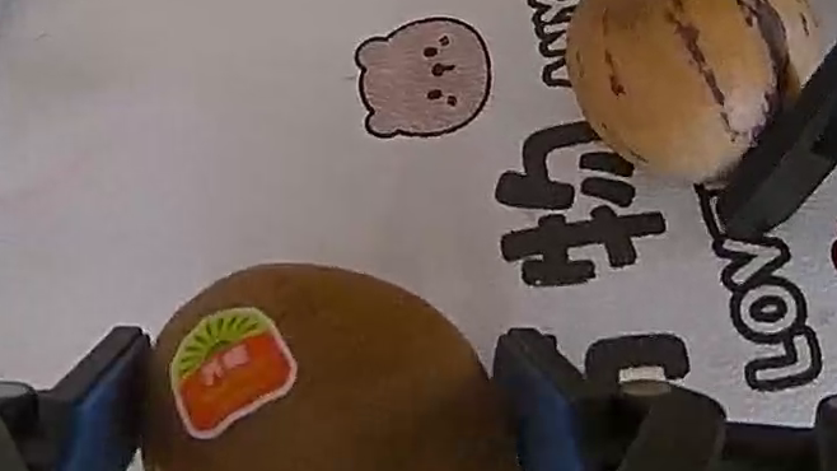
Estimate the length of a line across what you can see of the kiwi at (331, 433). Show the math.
Physical size ~ 5.4 cm
Opposite edges: (139, 441), (511, 427)
Size in the image = sqrt((511 - 139)**2 + (441 - 427)**2) = 372 px
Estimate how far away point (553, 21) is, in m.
0.226
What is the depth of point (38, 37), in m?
0.278
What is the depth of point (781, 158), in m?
0.151
